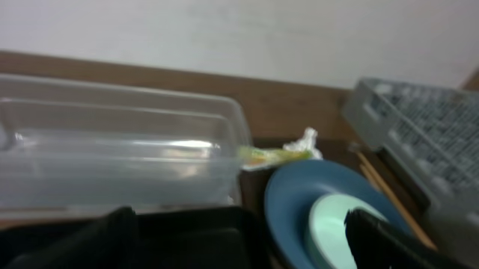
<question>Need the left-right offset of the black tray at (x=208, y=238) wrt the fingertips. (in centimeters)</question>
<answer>left by 4.0</answer>
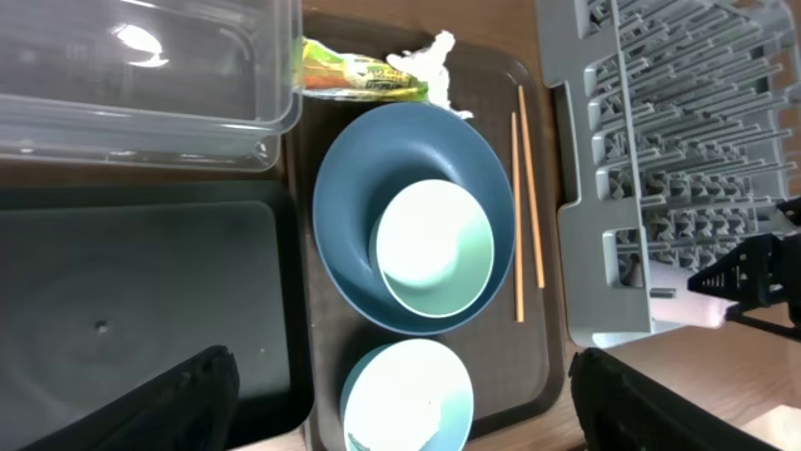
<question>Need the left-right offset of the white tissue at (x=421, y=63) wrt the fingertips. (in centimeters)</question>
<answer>right by 1.7</answer>
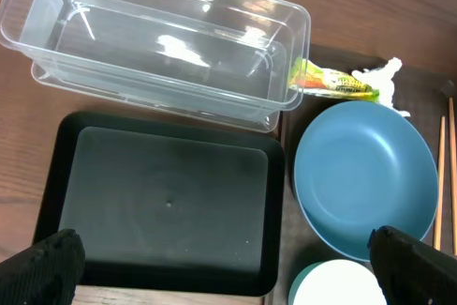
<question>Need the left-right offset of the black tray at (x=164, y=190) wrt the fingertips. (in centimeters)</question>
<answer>left by 7.5</answer>
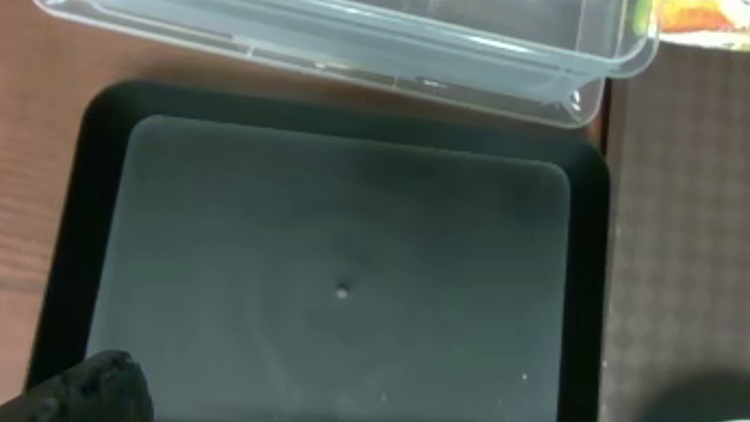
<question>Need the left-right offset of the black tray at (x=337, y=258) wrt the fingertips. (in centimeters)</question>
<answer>left by 7.5</answer>
